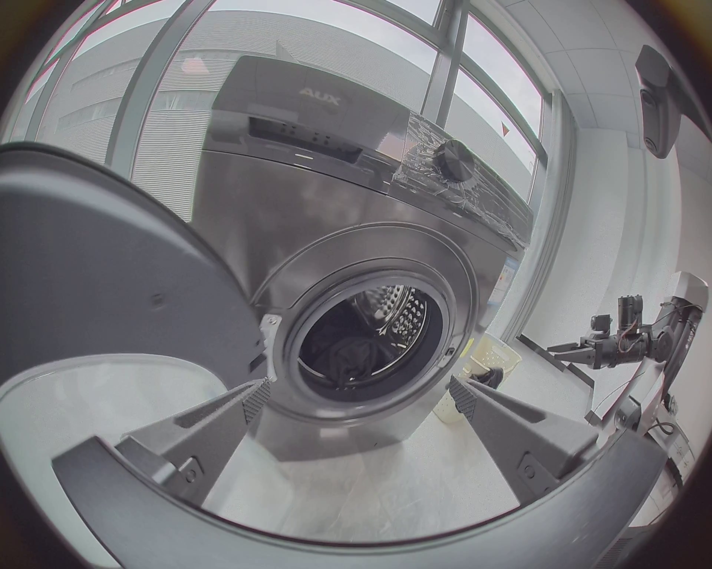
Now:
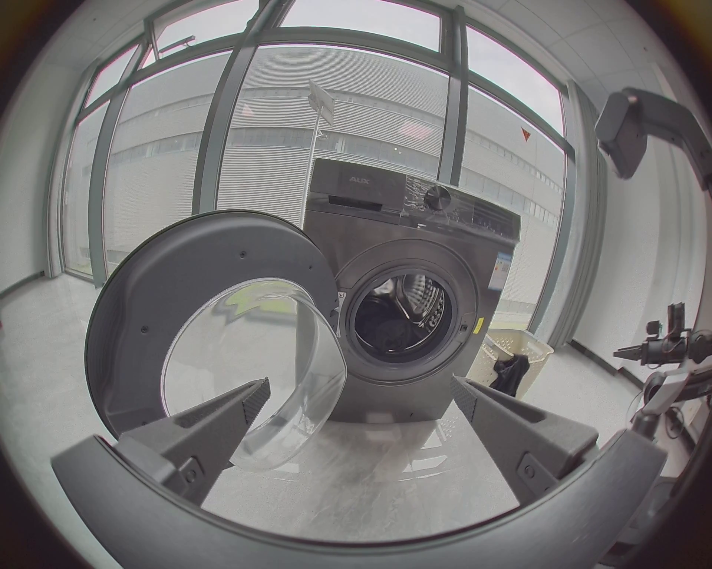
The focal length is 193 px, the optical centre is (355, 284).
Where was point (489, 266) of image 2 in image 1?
[494, 273]
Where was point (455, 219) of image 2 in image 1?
[473, 202]
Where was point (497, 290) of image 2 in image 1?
[496, 304]
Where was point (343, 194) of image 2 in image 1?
[285, 118]
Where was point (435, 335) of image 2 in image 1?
[412, 356]
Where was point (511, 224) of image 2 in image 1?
[525, 222]
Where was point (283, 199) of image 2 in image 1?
hidden
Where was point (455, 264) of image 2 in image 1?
[458, 270]
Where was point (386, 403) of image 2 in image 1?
[345, 439]
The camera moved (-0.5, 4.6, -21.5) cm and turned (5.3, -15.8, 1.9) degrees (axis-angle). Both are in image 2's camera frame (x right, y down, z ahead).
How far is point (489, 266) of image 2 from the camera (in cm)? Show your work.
Same point in image 1: (494, 273)
Lens distortion: too large to triangulate
Depth by eye ≈ 46.6 cm
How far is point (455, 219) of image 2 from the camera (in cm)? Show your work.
Same point in image 1: (473, 202)
Lens distortion: too large to triangulate
Depth by eye ≈ 41.5 cm
